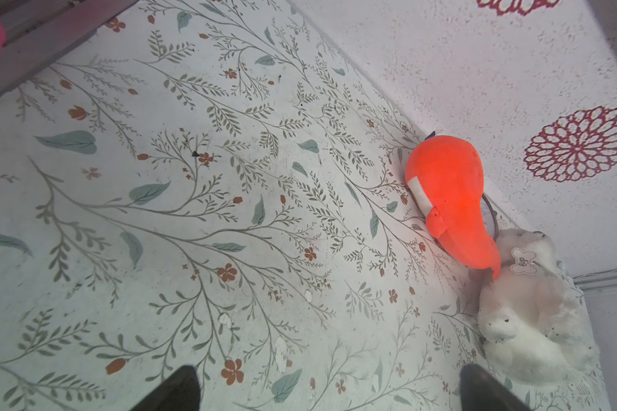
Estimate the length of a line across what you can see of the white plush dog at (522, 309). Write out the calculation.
Real span ≈ 12.6 cm
Edge pixels: (478, 323), (575, 294)
Span in pixels = sqrt((575 - 478)^2 + (323 - 294)^2) = 101 px
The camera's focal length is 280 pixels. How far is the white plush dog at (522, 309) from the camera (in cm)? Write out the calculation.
Distance from the camera = focal length * real span / span in pixels = 280 * 12.6 / 101 = 34.9 cm
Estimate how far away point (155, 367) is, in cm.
19.5
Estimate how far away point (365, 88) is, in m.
0.449
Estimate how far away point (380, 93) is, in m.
0.474
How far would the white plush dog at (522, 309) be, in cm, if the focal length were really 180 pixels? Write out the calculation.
Distance from the camera = focal length * real span / span in pixels = 180 * 12.6 / 101 = 22.5 cm
